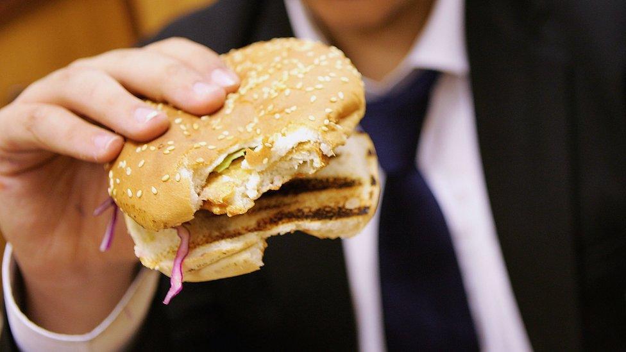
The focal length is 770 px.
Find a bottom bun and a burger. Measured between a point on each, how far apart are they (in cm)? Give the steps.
Bottom bun: at (270, 217), depth ≈ 30.3 cm
Burger: at (251, 167), depth ≈ 27.8 cm
Gap in the image plane ≈ 2.0 cm
Depth gap = 30.3 − 27.8 = 2.5 cm
Distance = √(gap in the image plane² + depth gap²) = √(2.0² + 2.5²) = 3.2 cm
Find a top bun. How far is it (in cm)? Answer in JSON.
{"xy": [245, 120], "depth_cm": 29.1}
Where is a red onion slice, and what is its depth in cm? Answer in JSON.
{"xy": [178, 265], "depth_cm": 29.1}
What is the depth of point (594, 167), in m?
0.44
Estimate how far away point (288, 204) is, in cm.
30.7
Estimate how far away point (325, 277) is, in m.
0.44
